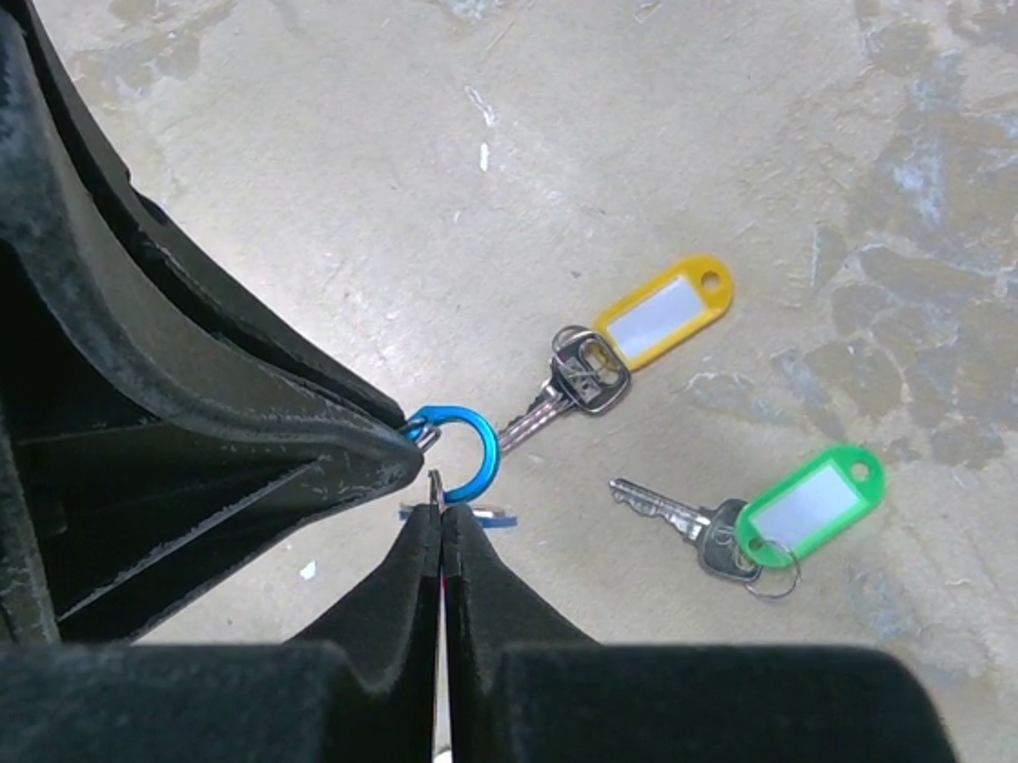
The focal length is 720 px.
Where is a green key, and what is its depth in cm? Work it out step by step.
Pixel: (838, 487)
Edges: (745, 551), (878, 459)
Size in pixels = sqrt((878 - 745)**2 + (551 - 459)**2) = 162 px
True size ~ 4.9 cm
Distance from the camera = focal length * true size / size in pixels = 720 * 4.9 / 162 = 21.8 cm
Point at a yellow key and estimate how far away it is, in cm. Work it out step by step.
Pixel: (672, 306)
Edges: (614, 345), (727, 271)
Size in pixels = sqrt((727 - 614)**2 + (345 - 271)**2) = 135 px
True size ~ 4.2 cm
Distance from the camera = focal length * true size / size in pixels = 720 * 4.2 / 135 = 22.4 cm
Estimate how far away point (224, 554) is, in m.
0.134
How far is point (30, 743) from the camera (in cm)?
3.1
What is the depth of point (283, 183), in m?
0.263
